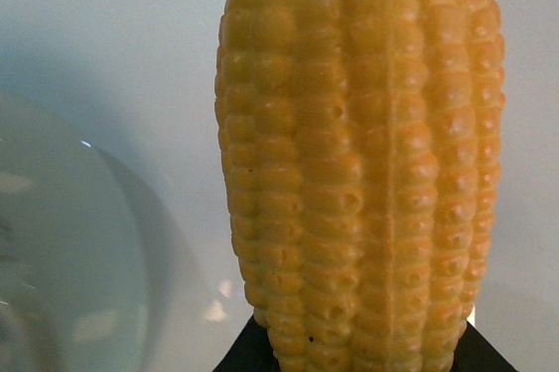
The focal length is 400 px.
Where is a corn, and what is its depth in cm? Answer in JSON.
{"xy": [360, 56], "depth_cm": 5.6}
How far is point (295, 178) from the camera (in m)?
0.06
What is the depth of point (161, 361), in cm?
22.8
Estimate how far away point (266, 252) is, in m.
0.06
